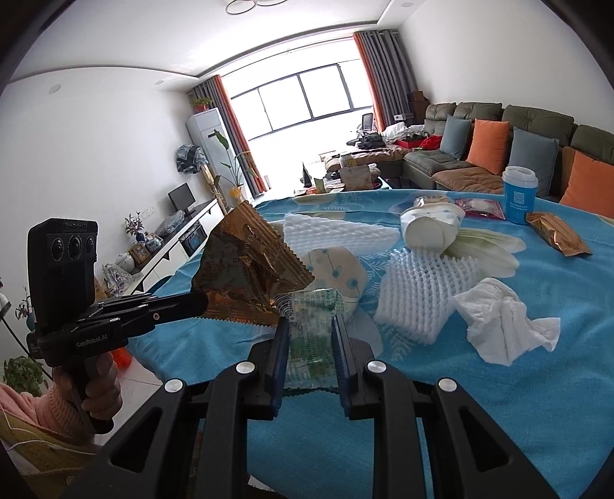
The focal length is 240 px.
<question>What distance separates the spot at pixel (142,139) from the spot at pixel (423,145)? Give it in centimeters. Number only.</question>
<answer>313.9</answer>
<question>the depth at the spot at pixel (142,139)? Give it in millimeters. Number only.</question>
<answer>1977</answer>
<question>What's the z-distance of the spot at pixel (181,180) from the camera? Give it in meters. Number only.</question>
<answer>2.704</answer>
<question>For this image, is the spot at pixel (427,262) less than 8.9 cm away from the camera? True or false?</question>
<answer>false</answer>
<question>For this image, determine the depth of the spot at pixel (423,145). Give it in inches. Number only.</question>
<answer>77.4</answer>
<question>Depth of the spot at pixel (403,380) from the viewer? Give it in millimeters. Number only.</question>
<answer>67</answer>
